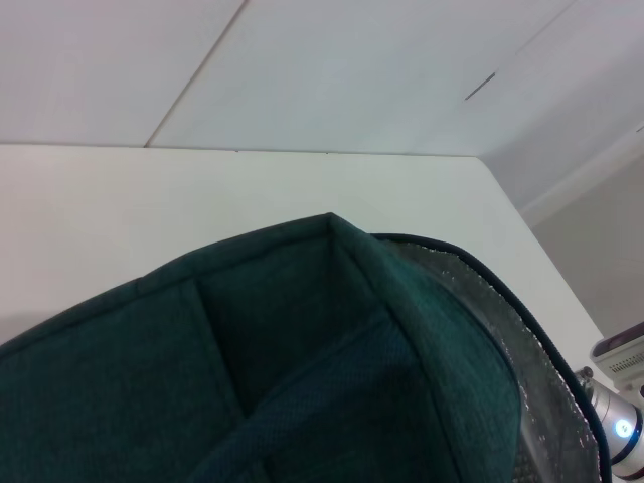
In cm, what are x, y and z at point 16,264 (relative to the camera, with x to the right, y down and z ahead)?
(-18.1, 1.2, 37.3)

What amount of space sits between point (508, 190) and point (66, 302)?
1005mm

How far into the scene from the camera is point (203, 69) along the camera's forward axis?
0.447 m

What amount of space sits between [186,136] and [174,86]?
0.241 feet

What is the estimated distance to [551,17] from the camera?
632mm

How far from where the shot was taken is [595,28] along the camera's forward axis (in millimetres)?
709

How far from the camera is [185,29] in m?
0.401

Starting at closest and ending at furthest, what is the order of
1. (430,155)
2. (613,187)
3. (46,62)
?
(46,62) → (430,155) → (613,187)

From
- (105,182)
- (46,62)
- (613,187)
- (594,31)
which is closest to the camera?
(46,62)

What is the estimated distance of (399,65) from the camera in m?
0.577

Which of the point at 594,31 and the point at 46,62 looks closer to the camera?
the point at 46,62

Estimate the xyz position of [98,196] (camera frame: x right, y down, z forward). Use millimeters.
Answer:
(-155, -34, 440)

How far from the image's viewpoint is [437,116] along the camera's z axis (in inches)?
28.71

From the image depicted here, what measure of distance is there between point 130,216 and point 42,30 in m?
0.143

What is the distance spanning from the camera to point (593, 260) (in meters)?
1.609

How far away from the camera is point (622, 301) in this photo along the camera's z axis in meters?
1.595

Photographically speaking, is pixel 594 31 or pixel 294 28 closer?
pixel 294 28

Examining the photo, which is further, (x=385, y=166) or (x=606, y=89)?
(x=606, y=89)

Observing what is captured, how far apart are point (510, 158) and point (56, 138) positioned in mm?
789

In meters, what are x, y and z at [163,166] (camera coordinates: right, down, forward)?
(-0.124, -0.063, 0.499)

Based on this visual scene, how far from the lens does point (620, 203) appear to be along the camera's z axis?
1.539 metres

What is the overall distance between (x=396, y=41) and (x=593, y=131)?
71.9 cm

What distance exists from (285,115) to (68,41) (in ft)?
0.752
